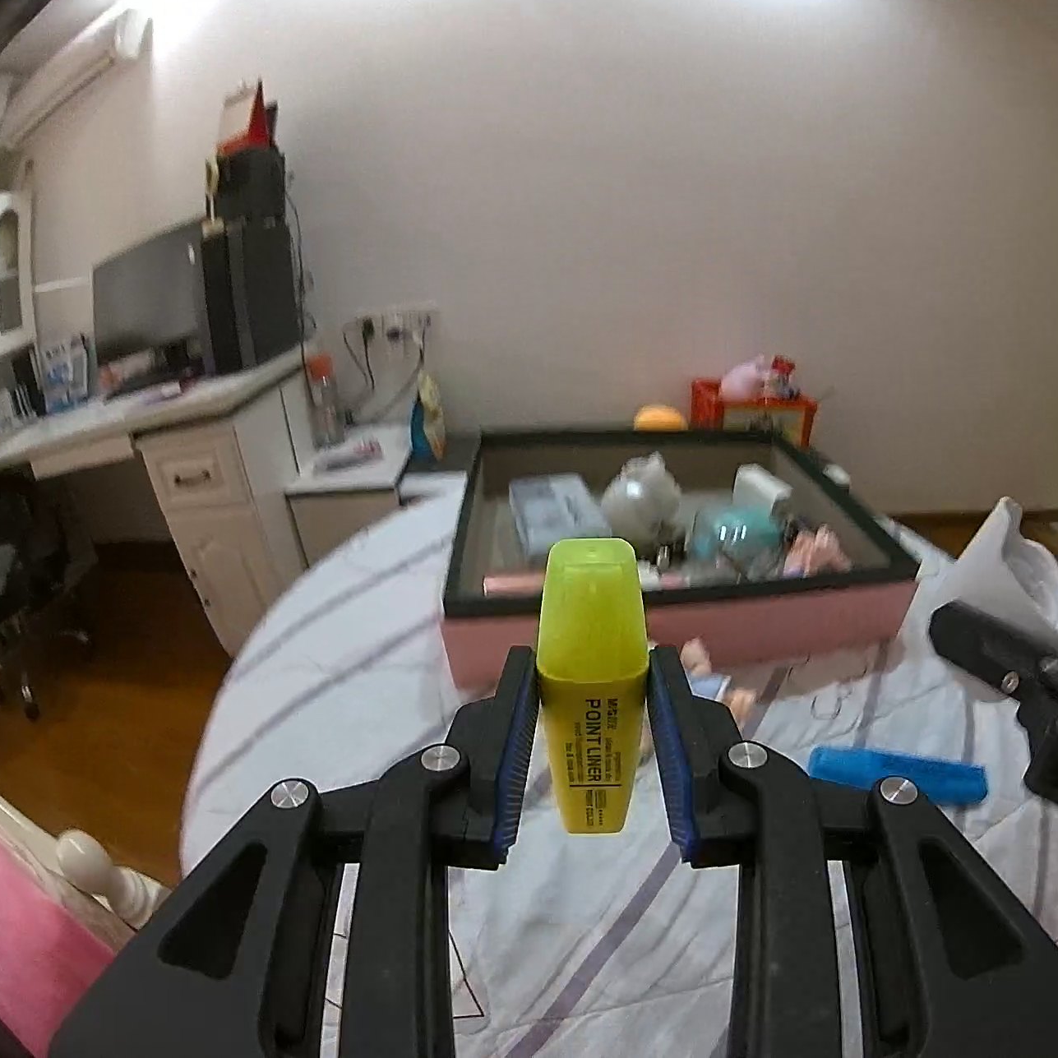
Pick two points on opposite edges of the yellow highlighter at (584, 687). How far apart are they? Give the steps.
Physical size ≈ 2.3 cm
Opposite edges: (541, 687), (645, 687)
Size in pixels = 645 - 541 = 104 px
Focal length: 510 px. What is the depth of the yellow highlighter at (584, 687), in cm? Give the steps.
Depth = focal length * physical size / size in pixels = 510 * 2.3 / 104 = 11.3 cm
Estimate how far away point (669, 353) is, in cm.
141.1
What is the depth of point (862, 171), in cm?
113.2
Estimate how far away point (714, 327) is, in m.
1.384
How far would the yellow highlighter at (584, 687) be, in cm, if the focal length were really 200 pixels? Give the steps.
Depth = focal length * physical size / size in pixels = 200 * 2.3 / 104 = 4.4 cm
